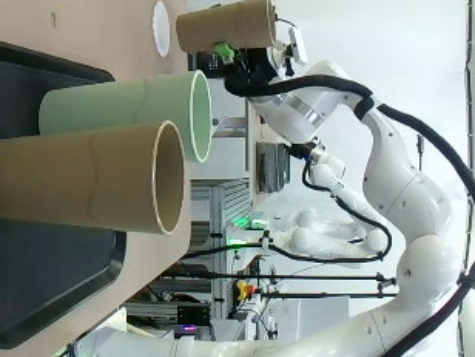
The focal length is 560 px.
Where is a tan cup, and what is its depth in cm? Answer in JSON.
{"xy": [113, 180], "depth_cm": 38.4}
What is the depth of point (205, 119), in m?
0.54
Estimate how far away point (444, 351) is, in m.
3.06
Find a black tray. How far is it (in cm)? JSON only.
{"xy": [28, 272], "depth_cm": 51.2}
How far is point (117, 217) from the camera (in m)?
0.40
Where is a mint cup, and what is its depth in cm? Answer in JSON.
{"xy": [179, 99], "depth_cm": 47.5}
